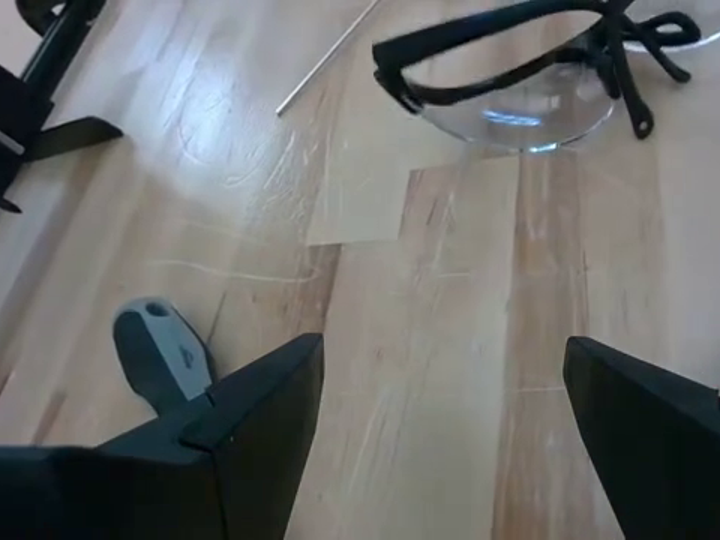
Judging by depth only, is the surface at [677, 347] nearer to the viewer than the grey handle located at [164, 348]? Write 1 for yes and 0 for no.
1
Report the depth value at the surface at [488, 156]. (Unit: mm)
184 mm.
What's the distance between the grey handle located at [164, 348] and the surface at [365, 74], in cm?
15.9 cm.
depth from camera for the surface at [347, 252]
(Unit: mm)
197 mm.
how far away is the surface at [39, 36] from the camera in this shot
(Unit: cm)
51.2 cm.
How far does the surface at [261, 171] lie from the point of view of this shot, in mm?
250 mm.
